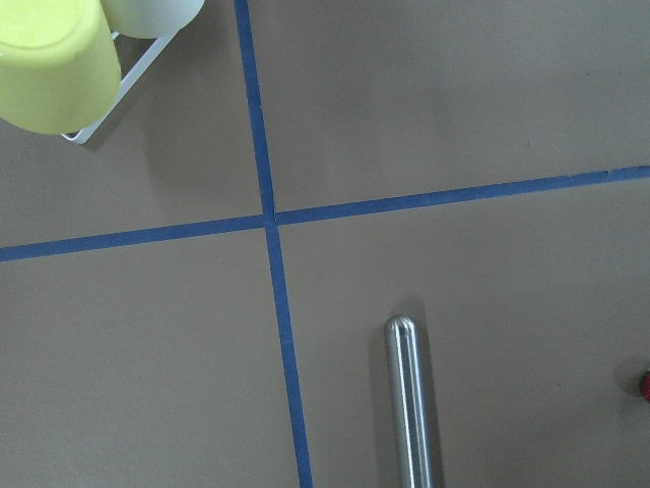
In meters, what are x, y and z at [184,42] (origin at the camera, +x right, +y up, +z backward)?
(-0.103, 0.149, -0.344)

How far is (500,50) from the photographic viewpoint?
0.36 m

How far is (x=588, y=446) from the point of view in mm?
374

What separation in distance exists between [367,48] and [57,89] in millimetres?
219

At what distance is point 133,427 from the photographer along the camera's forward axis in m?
0.35

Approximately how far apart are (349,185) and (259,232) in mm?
76

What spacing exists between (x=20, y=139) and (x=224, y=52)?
0.524 feet

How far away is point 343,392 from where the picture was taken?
1.181 ft

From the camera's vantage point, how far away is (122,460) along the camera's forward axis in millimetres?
350

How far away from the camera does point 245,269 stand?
1.156 feet

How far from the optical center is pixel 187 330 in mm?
351

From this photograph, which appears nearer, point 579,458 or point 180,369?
point 180,369

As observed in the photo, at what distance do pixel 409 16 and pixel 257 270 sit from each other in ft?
0.73

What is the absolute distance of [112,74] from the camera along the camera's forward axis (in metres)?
0.26

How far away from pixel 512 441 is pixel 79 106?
377 millimetres

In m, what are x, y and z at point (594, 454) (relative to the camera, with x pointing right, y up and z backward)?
(0.214, -0.166, -0.375)

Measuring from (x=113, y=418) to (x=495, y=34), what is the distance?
40.7cm

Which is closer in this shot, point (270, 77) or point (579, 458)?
point (270, 77)

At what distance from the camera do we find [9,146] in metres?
0.34

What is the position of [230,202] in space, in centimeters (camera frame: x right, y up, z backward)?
(-7.1, 3.3, -35.0)
